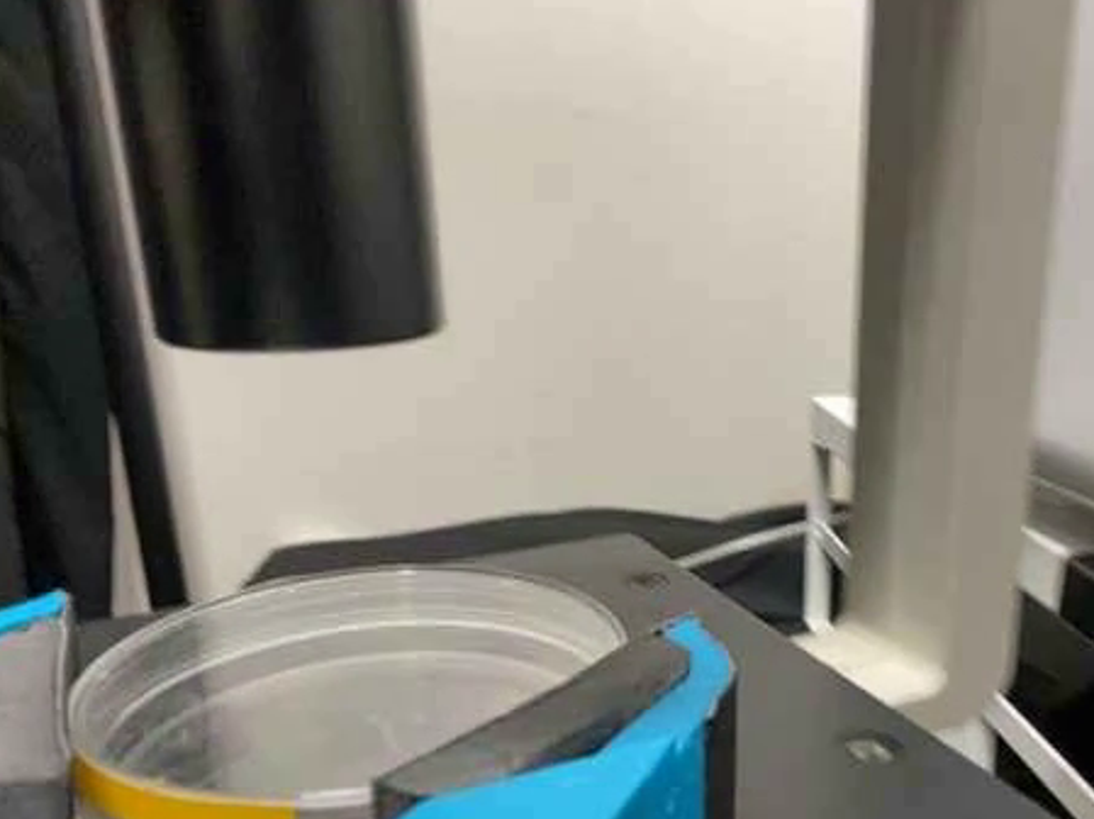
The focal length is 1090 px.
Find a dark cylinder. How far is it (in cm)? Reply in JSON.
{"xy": [264, 79], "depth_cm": 15.0}
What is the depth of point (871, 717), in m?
0.217
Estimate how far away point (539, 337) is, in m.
0.933
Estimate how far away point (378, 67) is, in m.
0.157
